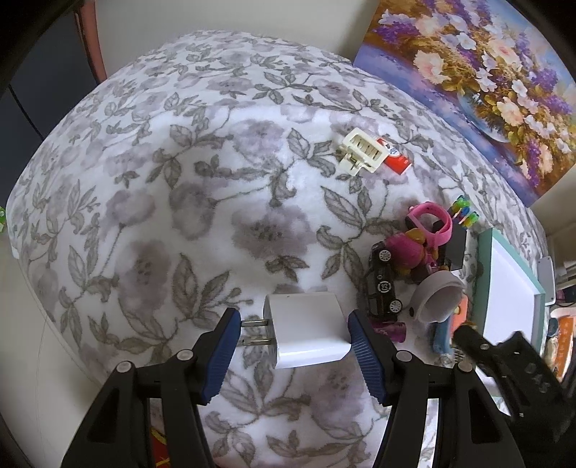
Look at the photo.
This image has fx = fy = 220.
the camera and the white plug charger at pixel column 306, row 331 more than 14 centimetres apart? (Y/N) Answer: N
The cream clip at pixel column 362, row 151 is how far from the camera? Round it. Spell it out. Answer: Twenty-two centimetres
Do you think the surface at column 226, row 235 or the red packet at pixel column 396, row 158 is closer to the camera? Answer: The surface at column 226, row 235
Work out how far the surface at column 312, row 198 is from the camera's viewpoint. Round it. Spell it out. Answer: Twenty-two centimetres
How much further from the lens than the black toy car at pixel column 382, row 288 is the floral blanket at pixel column 216, row 198? Round it. Spell it out. Answer: Three centimetres
How far would I have to move to get from the red packet at pixel column 396, row 158 to the white plug charger at pixel column 306, row 331 in a straight line? Round it. Spell it out. Answer: Twenty-four centimetres
